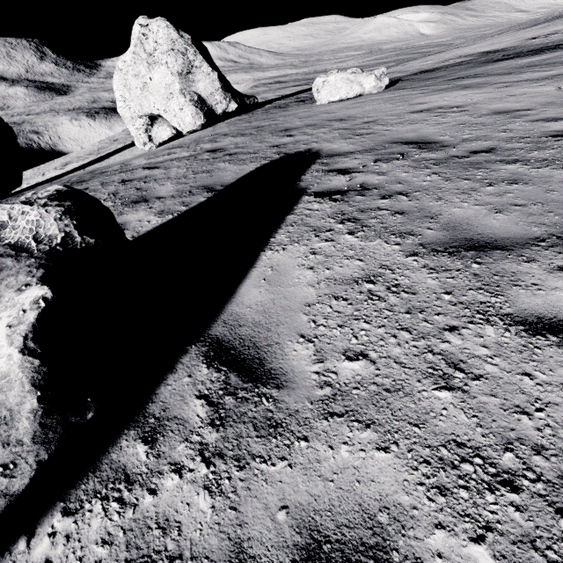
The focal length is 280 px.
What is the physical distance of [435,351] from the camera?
198cm

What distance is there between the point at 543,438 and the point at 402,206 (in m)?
2.84

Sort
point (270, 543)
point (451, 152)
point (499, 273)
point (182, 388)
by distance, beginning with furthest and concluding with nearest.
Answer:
point (451, 152)
point (499, 273)
point (182, 388)
point (270, 543)

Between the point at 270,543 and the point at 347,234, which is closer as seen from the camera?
the point at 270,543

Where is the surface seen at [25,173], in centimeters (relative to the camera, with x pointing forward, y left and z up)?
(3975, 3609, 1522)

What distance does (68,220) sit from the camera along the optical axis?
7.38 feet

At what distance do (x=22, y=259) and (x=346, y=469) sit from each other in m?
2.57

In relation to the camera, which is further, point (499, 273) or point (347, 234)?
point (347, 234)

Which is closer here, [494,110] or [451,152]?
[451,152]

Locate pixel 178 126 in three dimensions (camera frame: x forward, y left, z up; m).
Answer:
(15.84, 5.81, 8.73)

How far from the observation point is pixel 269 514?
4.77 feet

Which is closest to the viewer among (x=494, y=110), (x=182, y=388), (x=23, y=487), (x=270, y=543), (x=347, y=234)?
(x=270, y=543)

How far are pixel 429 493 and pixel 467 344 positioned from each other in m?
1.01

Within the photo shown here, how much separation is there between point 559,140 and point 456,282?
4265 mm

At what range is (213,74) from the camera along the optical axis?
16.1 metres

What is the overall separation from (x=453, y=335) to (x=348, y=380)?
85cm

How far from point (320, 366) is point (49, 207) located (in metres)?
2.43

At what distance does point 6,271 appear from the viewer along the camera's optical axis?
195cm

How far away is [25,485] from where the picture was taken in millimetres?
1518

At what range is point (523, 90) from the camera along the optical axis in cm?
751

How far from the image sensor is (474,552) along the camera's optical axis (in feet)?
4.02

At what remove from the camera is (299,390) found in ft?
6.38

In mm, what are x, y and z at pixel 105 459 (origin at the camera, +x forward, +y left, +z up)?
(1812, 1135, -1146)
